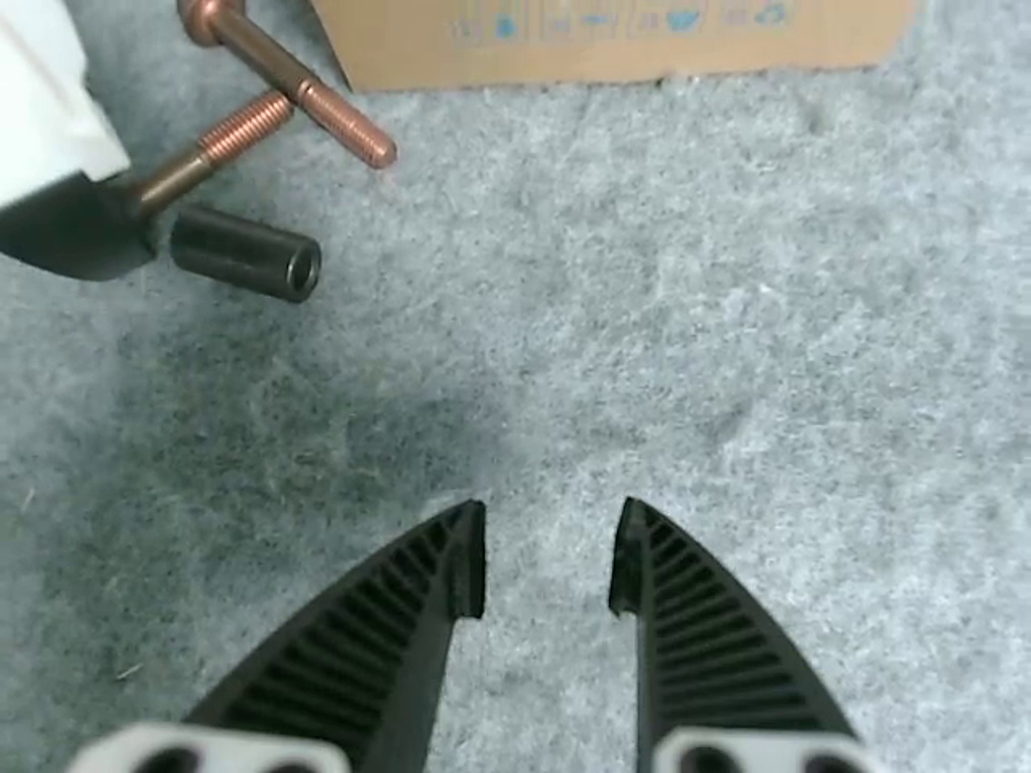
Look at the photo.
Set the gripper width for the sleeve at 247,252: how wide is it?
1.8 centimeters
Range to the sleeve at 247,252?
18.9 centimeters
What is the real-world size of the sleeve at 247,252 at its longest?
3.9 centimeters
